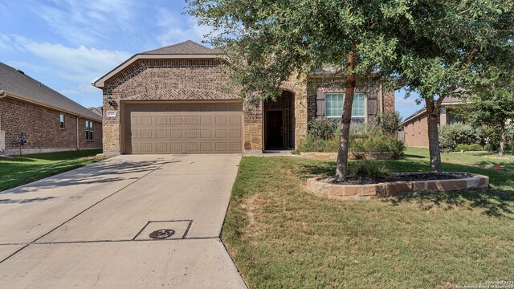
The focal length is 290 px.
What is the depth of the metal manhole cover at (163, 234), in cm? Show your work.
Opposite edges: (149, 234), (175, 233)
Physical size ~ 38.7 cm
Size in the image = sqrt((175 - 149)**2 + (234 - 233)**2) = 26 px
Distance = focal length * physical size / size in the image = 290 * 38.7 / 26 = 431.7 cm
